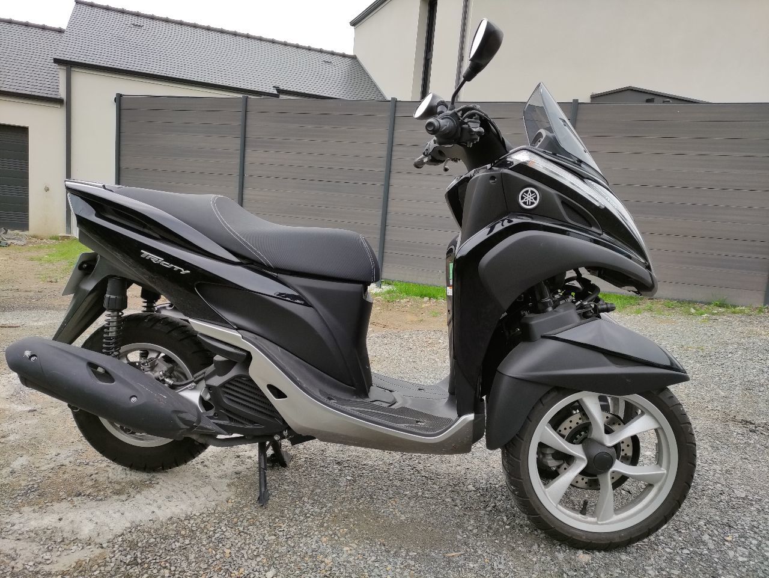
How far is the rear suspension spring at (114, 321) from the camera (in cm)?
161.3
